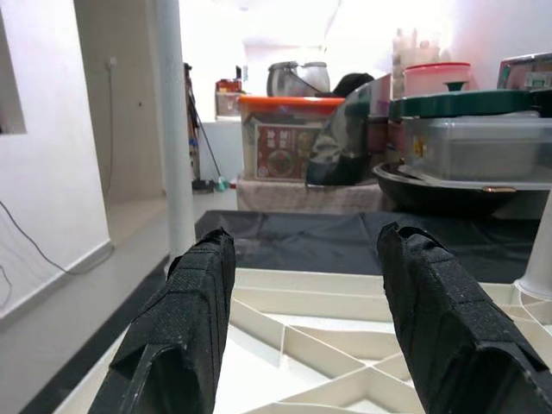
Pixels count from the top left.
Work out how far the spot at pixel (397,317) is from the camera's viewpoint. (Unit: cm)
9.2 cm
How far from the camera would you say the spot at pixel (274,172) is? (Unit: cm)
118.9 cm
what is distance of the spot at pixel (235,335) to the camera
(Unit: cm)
40.6 cm
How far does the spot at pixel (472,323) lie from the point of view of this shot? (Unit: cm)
6.3 cm
